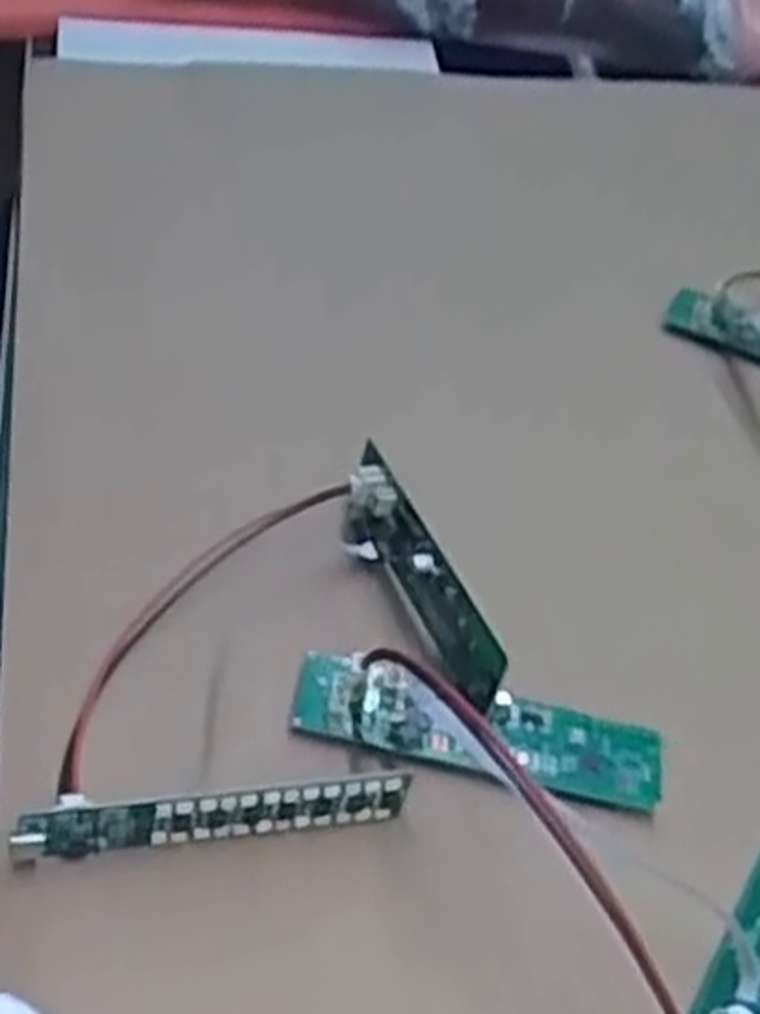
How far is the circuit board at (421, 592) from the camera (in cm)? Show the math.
Edge pixels: (359, 464), (501, 688)
Physical span ≈ 6.4 cm
Apparent span = sqrt((501 - 359)^2 + (688 - 464)^2) = 265 px
Focal length ≈ 1360 px
Depth = focal length * physical span / apparent span = 1360 * 6.4 / 265 = 32.8 cm
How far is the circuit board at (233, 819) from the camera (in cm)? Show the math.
Edge pixels: (10, 839), (407, 794)
Physical span ≈ 8.3 cm
Apparent span = sqrt((407 - 10)^2 + (839 - 794)^2) = 400 px
Depth = focal length * physical span / apparent span = 1360 * 8.3 / 400 = 28.2 cm
